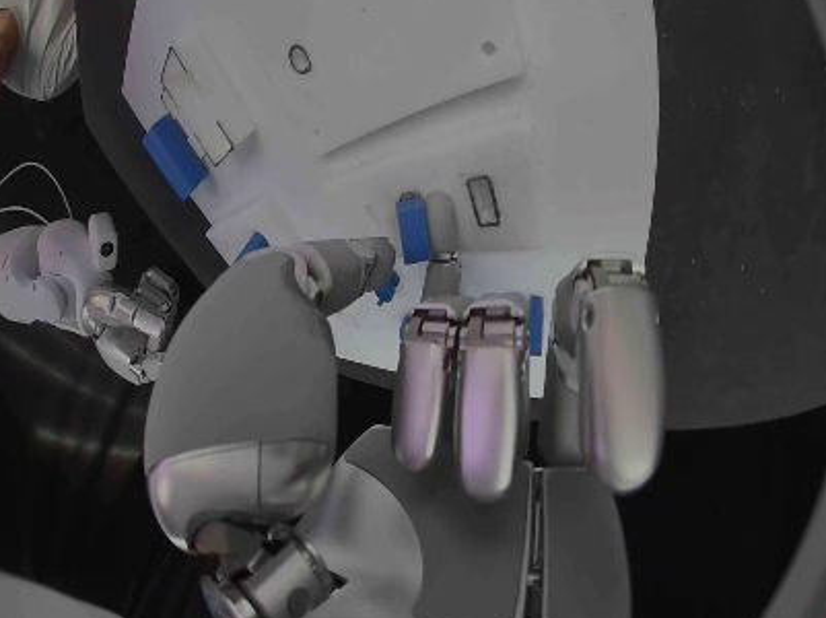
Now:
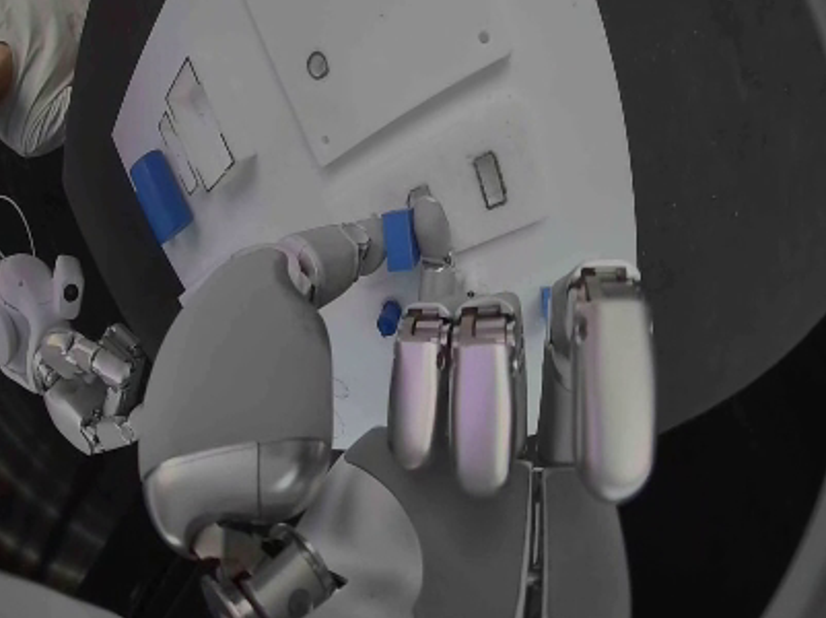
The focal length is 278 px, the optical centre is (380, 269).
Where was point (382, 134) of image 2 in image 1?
[374, 132]
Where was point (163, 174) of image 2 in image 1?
[175, 139]
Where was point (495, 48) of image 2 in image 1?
[503, 63]
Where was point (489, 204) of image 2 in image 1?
[482, 223]
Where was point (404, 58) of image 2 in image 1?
[392, 63]
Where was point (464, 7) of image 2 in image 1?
[466, 6]
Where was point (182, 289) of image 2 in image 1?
[209, 225]
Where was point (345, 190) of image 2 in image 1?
[341, 179]
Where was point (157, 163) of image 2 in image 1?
[167, 130]
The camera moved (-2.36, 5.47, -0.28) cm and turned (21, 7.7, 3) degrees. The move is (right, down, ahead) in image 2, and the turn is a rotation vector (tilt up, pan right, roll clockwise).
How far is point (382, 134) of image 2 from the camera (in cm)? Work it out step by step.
Match in image 1: (374, 132)
Lens distortion: too large to triangulate
Depth ≈ 14.3 cm
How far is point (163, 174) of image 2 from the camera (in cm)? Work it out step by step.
Match in image 1: (175, 139)
Lens distortion: too large to triangulate
Depth ≈ 18.5 cm
